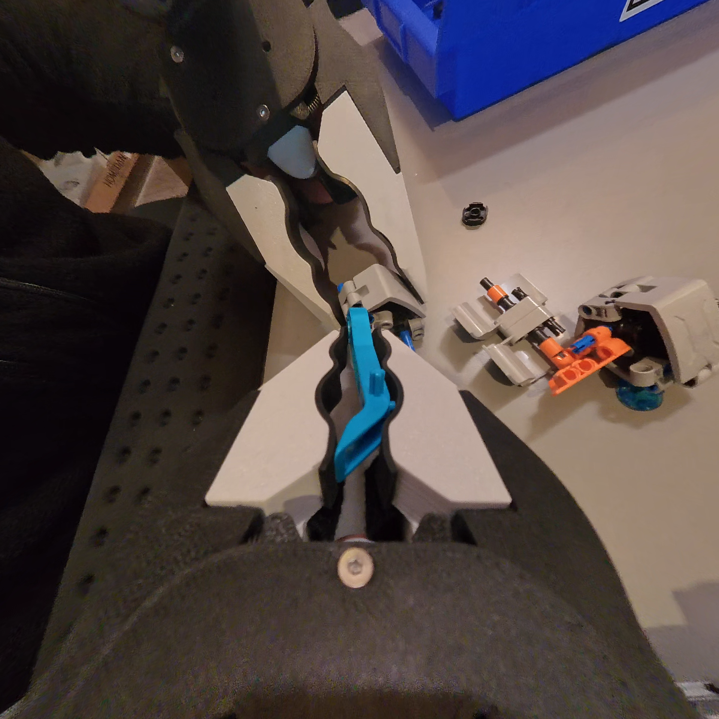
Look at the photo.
What distance is the blue bin at (545, 46) from the camera at in inches? Answer in JSON. Answer: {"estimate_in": 8.2}
Checking: how far is the spot at (659, 566) from my camera right now in inches? Answer in JSON. Answer: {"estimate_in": 4.6}
How far back from the lens is the spot at (490, 189) in inches? Answer in JSON. Answer: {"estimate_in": 8.1}
Need the closer of the spot at (257, 266) and the spot at (413, 94) to the camera. Answer in JSON. Answer: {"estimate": "spot at (257, 266)"}
